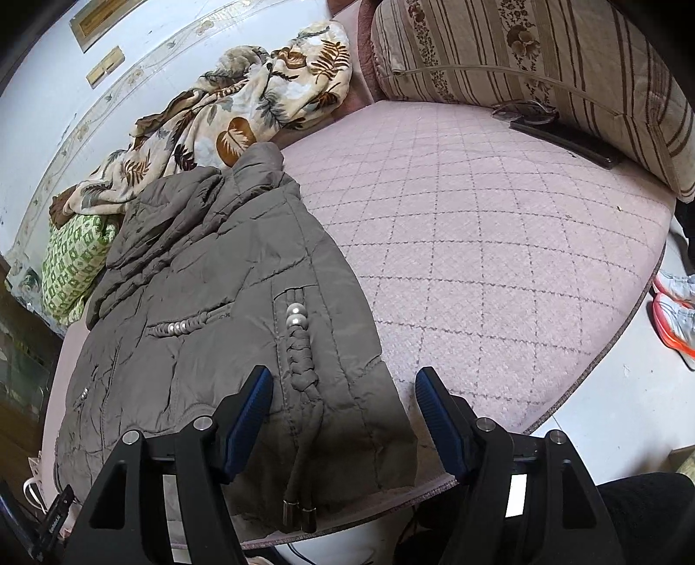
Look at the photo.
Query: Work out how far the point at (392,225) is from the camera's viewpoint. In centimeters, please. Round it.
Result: 21 centimeters.
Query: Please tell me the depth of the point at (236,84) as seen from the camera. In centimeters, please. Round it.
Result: 56 centimeters.
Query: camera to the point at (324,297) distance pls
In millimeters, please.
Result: 151 millimeters.
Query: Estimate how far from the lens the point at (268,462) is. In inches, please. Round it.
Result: 4 inches.
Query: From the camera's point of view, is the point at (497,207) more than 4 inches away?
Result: Yes.
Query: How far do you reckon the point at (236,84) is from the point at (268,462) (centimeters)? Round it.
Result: 90 centimeters.
